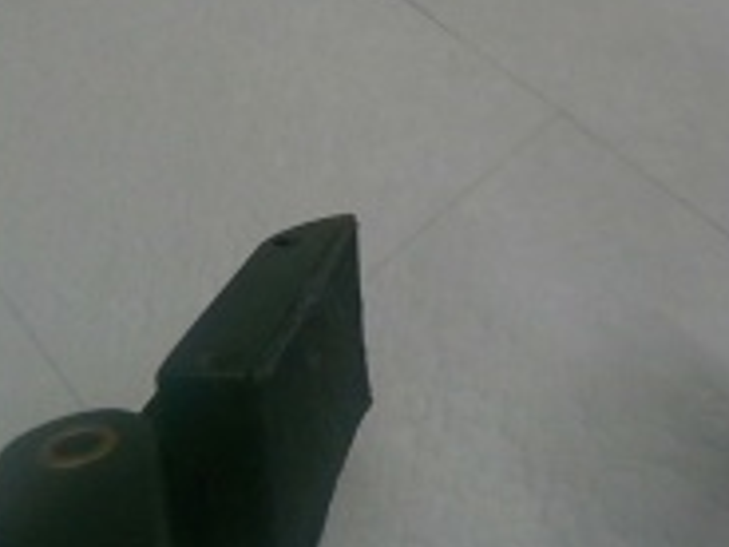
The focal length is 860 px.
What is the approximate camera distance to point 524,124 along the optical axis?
0.512ft

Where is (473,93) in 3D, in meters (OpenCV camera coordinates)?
(0.021, -0.034, 0.162)

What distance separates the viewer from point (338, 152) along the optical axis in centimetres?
16.2

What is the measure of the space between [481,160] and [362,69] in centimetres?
3.3

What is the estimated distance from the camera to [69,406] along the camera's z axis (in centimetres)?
15.0

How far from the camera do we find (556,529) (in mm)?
122

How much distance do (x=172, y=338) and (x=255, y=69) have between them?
2.29 inches

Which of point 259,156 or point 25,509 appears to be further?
point 259,156

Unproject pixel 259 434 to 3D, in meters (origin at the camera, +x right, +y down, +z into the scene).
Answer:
(-0.008, 0.012, 0.071)

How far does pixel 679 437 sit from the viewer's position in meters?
0.123

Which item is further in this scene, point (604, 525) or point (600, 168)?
point (600, 168)

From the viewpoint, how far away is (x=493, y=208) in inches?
5.87

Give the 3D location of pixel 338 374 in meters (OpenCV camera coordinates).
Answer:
(-0.002, 0.010, 0.092)

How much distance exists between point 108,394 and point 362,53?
78 mm

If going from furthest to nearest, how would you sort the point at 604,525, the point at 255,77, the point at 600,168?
1. the point at 255,77
2. the point at 600,168
3. the point at 604,525

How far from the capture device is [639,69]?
0.156 metres

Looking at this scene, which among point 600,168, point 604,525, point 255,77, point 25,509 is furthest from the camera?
point 255,77

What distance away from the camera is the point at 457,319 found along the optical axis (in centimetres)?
14.1

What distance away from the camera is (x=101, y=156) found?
0.174m

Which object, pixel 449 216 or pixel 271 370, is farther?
pixel 449 216

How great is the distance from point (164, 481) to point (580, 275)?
8.9 cm

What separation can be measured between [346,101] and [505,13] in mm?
37
